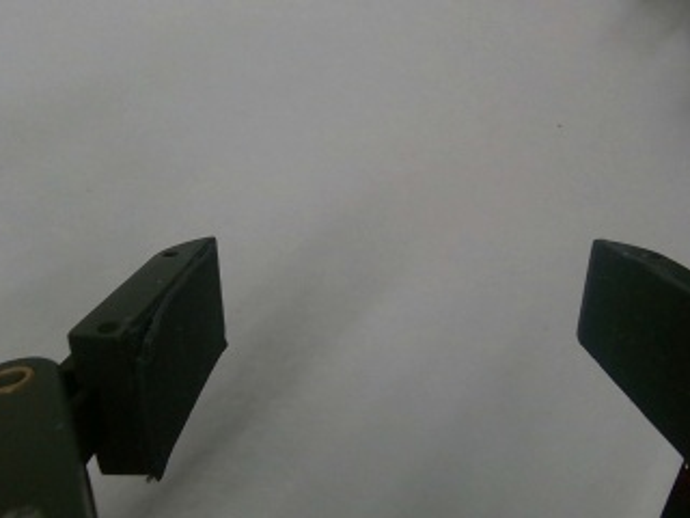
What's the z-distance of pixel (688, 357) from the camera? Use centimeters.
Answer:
7 cm
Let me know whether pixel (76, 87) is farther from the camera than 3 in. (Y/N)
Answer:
Y
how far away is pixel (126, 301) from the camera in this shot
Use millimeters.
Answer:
73 mm
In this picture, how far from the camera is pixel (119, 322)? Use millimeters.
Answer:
67 mm
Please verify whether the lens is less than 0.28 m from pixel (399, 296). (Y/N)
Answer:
Y
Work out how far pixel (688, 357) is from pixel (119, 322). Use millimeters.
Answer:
89 mm
